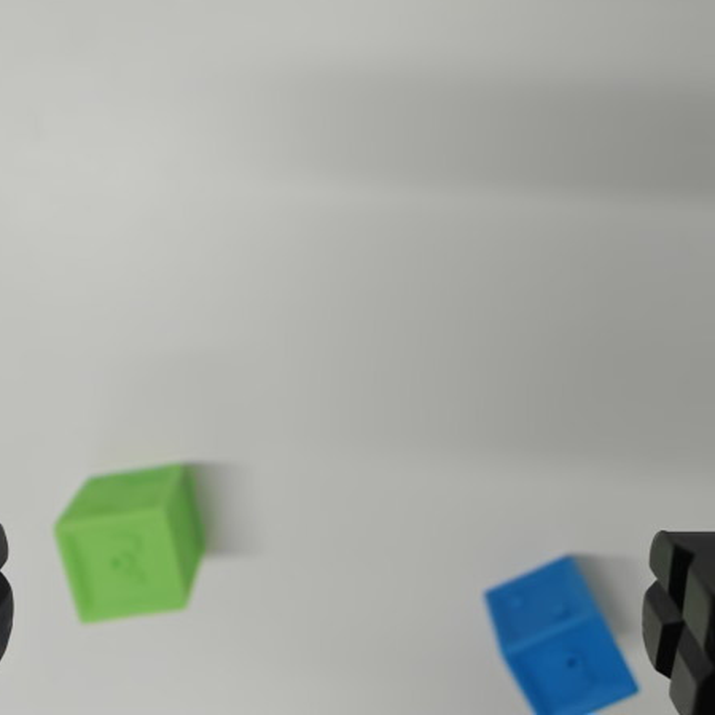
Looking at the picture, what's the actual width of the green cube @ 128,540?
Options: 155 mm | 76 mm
76 mm
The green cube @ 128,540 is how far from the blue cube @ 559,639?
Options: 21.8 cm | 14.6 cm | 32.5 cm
21.8 cm
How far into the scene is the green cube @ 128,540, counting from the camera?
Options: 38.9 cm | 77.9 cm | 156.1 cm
38.9 cm
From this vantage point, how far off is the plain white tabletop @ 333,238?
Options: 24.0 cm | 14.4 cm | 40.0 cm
40.0 cm
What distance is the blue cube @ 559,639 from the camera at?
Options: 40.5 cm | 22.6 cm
40.5 cm
